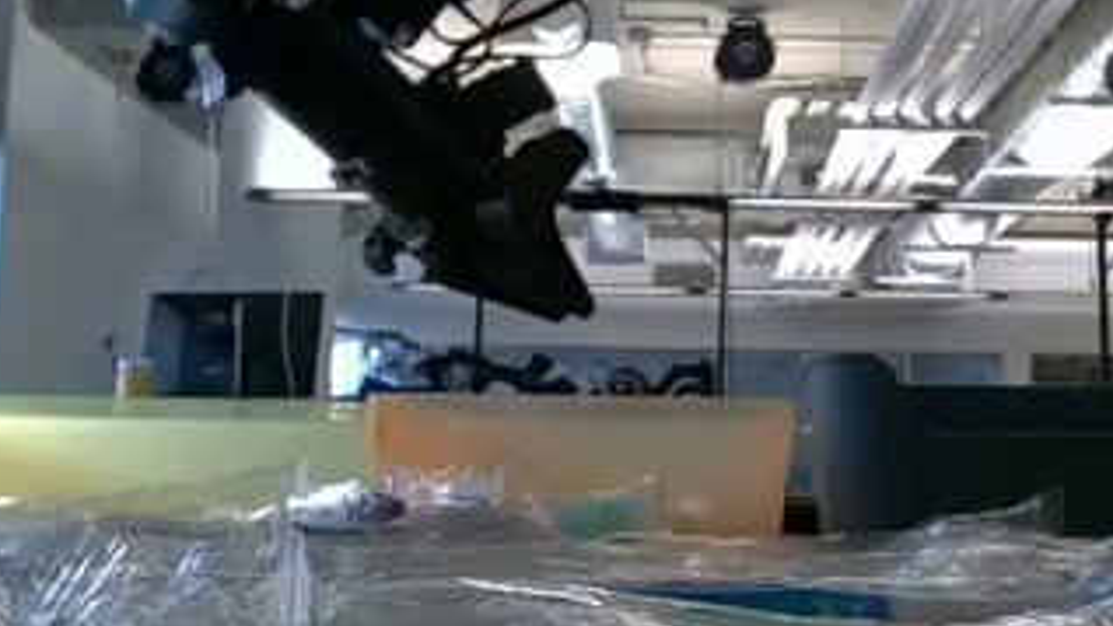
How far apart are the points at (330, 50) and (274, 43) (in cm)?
2.5
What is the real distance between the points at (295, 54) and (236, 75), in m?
0.03
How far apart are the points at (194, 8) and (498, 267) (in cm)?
17.9
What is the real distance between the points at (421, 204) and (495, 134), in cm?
5.2
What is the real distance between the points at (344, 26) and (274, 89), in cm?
4.4
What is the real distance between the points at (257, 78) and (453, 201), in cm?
10.5
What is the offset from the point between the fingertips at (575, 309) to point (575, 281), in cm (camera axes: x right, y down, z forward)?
0.2, -1.4, -2.5
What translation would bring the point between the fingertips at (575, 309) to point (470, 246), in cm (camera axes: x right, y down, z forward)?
-5.6, -3.3, -1.5
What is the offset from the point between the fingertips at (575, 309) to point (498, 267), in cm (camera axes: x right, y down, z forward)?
-3.3, -1.8, -6.6
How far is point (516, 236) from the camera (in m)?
0.52
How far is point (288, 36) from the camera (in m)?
0.52
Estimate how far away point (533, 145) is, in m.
0.52
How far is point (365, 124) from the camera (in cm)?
54.2
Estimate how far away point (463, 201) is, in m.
0.57
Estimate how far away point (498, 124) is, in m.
0.58
